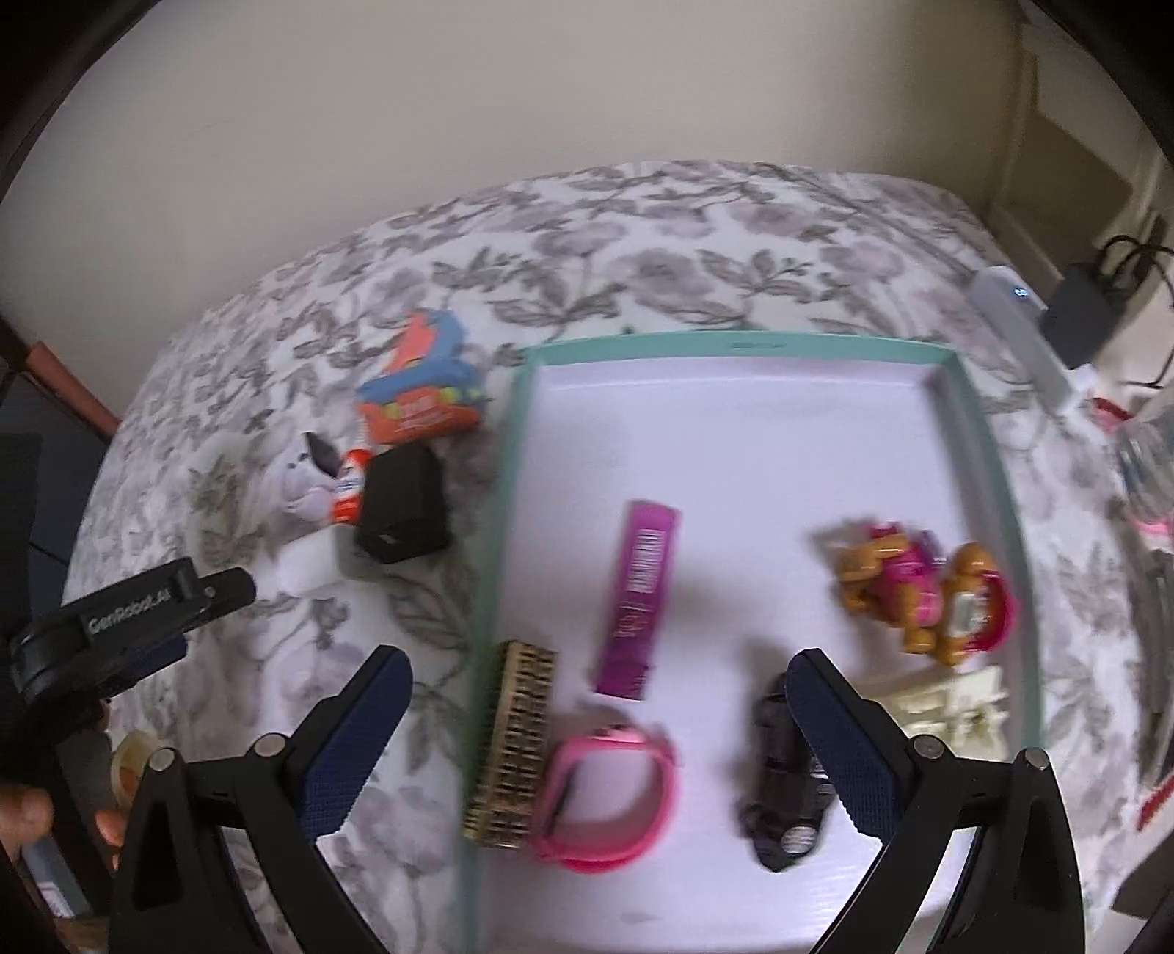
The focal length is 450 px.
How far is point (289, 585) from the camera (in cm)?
18.3
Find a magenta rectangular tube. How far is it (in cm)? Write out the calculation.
Pixel: (639, 599)
Edges: (618, 697), (656, 502)
Size in pixels = √((656 - 618)² + (697 - 502)²) = 199 px
True size ≈ 8.1 cm
Distance from the camera = focal length × true size / size in pixels = 450 × 8.1 / 199 = 18.3 cm
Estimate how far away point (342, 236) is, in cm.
42.9
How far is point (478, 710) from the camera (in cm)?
15.4
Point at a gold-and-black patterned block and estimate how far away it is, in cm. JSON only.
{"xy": [514, 742], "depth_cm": 14.6}
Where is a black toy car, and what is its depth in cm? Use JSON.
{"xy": [782, 786], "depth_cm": 12.6}
